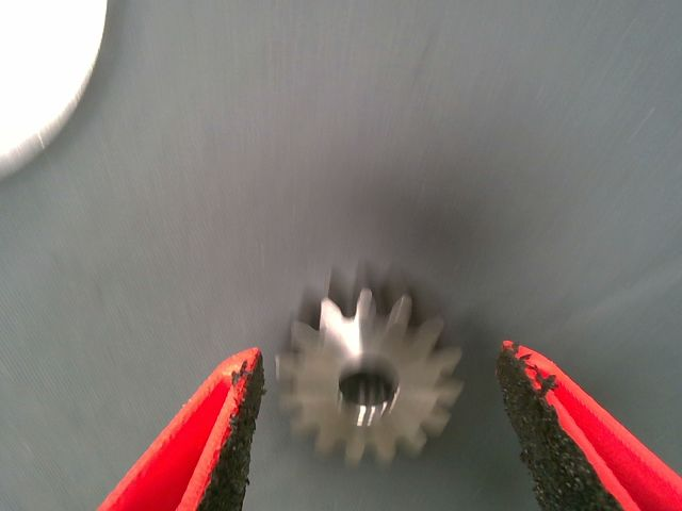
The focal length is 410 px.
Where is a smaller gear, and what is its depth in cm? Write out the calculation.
Pixel: (366, 380)
Edge pixels: (281, 381), (453, 370)
Size in the image = √((453 − 281)² + (381 − 370)²) = 172 px
Actual size ≈ 5.5 cm
Depth = focal length × actual size ÷ size in the image = 410 × 5.5 ÷ 172 = 13.1 cm
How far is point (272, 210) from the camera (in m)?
0.121
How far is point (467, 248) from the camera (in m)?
0.123
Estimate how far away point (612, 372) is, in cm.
12.8
